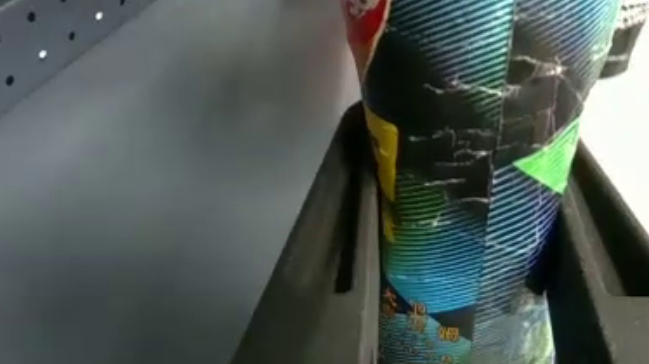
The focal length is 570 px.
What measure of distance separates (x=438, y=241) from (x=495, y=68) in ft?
0.105

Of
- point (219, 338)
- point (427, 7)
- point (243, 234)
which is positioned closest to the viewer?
point (427, 7)

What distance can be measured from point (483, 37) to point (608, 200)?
0.042m

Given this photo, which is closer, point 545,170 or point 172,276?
point 545,170

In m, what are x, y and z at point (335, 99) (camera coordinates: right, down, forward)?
(0.007, -0.047, 0.331)

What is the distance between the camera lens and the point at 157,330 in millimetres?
221

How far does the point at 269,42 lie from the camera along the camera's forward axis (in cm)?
37.7

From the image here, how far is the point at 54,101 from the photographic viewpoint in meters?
0.313

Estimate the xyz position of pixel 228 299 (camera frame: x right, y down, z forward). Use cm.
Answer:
(-3.6, 4.5, 23.0)

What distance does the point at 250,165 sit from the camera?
0.942 feet

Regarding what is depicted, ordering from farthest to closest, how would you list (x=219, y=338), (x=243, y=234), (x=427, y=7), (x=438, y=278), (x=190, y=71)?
(x=190, y=71) > (x=243, y=234) > (x=219, y=338) > (x=438, y=278) > (x=427, y=7)

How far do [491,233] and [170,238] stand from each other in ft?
0.611

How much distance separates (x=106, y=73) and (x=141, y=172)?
0.086 meters

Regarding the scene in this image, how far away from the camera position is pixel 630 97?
613mm

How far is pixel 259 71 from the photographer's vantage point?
13.86 inches

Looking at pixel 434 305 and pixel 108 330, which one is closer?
pixel 434 305

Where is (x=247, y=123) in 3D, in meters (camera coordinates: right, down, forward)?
(-0.040, -0.031, 0.313)

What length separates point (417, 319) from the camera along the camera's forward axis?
0.103 meters

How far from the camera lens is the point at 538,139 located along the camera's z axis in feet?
0.263

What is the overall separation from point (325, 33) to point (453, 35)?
329 millimetres

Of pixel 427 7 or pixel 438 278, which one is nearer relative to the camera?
pixel 427 7

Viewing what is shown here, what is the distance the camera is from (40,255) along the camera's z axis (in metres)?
0.244

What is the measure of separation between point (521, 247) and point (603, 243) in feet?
0.046
